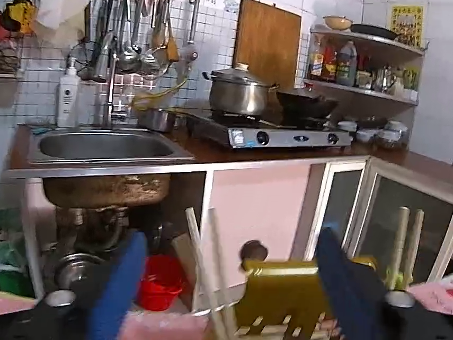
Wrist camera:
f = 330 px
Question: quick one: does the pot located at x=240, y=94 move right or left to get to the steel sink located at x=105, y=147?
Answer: Left

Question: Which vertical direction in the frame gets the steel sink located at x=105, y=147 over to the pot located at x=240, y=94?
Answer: Up

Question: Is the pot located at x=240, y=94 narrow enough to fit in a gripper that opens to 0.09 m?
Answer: No

